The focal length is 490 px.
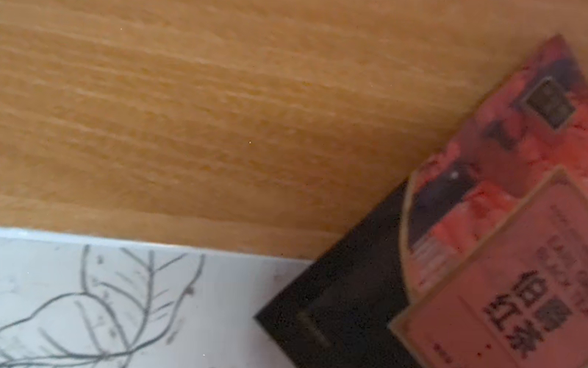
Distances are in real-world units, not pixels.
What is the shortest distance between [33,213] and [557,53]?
12.1 centimetres

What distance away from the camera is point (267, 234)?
0.113 meters

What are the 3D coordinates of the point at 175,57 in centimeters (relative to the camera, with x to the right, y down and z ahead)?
(-2.5, -2.6, 11.6)

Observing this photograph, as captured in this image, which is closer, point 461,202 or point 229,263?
point 461,202

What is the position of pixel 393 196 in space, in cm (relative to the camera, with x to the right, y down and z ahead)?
(2.2, 0.2, 10.4)

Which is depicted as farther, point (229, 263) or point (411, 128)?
point (229, 263)

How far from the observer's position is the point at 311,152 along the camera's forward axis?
112mm

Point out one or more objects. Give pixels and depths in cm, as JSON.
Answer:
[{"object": "lowest board", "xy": [142, 6], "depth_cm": 11.7}]

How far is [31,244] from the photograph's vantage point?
0.442ft

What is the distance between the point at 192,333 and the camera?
0.130 m

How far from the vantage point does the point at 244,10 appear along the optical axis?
0.375ft

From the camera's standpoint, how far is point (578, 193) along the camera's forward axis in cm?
9.9

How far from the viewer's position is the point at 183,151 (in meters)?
0.115

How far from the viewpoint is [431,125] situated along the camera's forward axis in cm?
10.9

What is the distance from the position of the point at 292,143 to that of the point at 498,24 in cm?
5.4

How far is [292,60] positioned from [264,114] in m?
0.013
